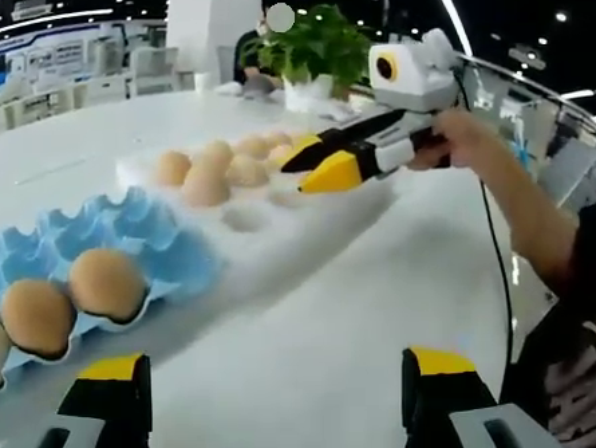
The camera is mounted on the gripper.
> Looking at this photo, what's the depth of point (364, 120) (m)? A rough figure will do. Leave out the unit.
0.27
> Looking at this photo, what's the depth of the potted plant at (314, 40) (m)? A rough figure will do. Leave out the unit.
0.61
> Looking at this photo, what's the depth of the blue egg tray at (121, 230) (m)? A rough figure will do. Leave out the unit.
0.18
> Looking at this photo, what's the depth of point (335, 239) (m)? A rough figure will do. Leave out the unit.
0.26
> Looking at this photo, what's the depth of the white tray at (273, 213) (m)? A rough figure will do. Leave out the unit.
0.23
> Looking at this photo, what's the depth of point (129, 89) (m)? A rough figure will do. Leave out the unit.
2.11
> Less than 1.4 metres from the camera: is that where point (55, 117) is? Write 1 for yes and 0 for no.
1
